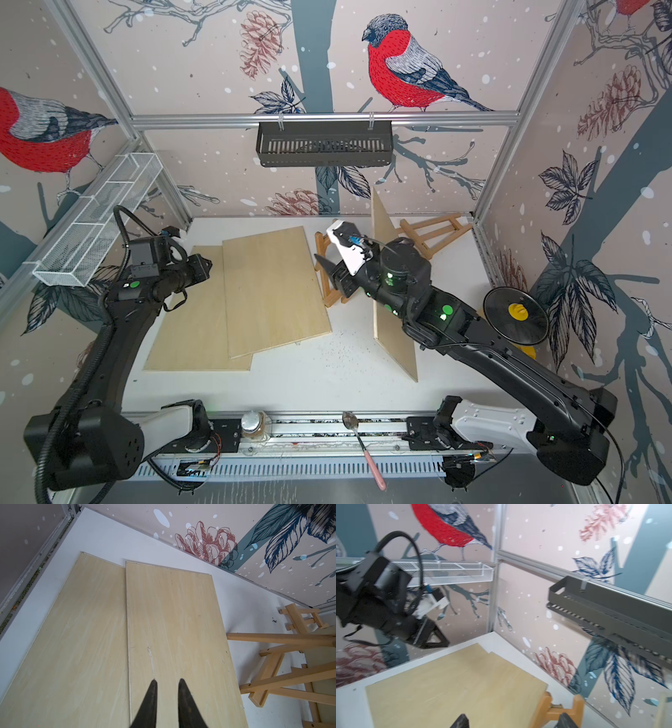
Question: Are my finger tips less than 0.13 m off from the small wooden easel located at x=544, y=711? True or false?
Answer: False.

